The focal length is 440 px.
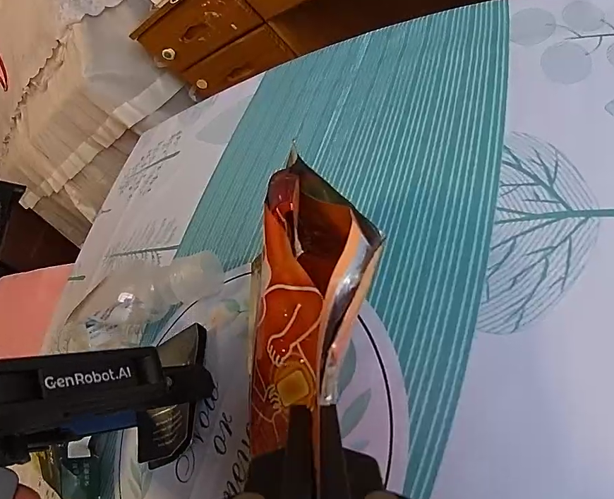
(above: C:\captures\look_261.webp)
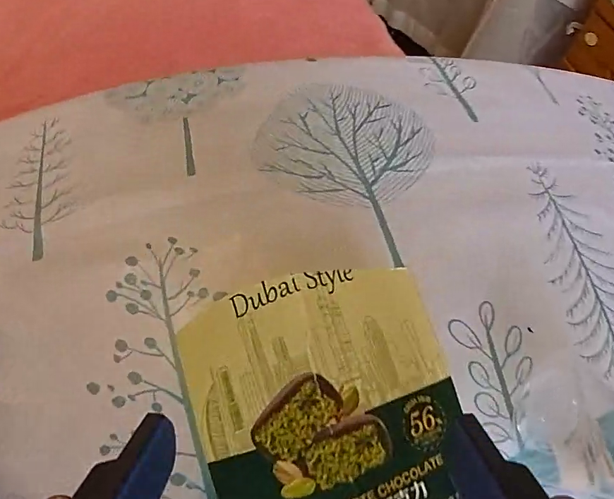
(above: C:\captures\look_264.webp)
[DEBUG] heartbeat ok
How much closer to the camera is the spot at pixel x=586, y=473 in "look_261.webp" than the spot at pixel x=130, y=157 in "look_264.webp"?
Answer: 10.7 centimetres.
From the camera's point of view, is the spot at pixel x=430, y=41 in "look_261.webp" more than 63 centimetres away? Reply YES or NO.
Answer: NO.
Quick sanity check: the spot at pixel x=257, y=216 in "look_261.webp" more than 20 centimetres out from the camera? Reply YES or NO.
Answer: YES.
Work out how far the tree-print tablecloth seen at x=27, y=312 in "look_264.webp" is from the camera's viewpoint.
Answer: About 16.2 centimetres.
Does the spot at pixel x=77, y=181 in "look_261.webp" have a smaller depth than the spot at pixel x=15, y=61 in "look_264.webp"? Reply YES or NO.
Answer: NO.
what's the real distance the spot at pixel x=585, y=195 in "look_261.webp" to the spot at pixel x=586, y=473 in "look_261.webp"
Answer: About 10.5 centimetres.
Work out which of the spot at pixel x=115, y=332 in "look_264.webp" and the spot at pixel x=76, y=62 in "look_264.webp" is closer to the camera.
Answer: The spot at pixel x=115, y=332 in "look_264.webp".
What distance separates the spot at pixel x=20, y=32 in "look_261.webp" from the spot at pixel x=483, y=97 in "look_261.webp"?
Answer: About 152.5 centimetres.
